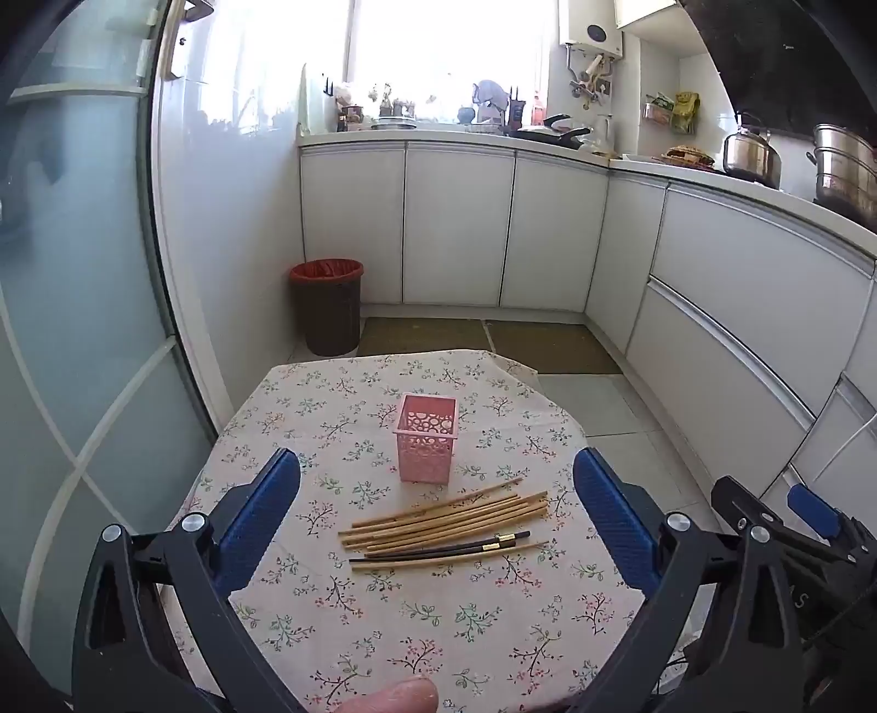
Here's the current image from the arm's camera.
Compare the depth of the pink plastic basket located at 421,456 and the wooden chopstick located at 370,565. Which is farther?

The pink plastic basket.

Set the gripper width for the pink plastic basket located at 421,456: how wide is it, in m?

0.069 metres.

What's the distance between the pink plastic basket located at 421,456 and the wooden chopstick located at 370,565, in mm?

153 millimetres.

